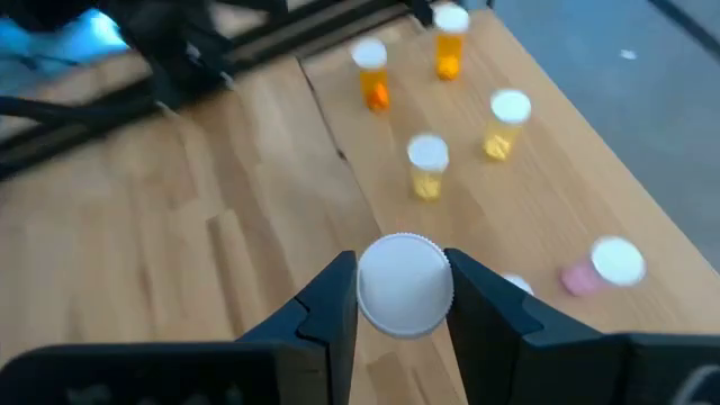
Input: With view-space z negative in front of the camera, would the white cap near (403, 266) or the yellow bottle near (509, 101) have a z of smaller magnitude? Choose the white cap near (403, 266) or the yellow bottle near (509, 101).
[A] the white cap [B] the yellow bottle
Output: [A] the white cap
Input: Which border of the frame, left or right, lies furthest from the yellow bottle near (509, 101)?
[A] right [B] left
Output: [B] left
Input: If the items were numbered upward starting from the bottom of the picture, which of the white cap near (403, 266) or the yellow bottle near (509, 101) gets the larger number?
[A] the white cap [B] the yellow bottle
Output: [B] the yellow bottle
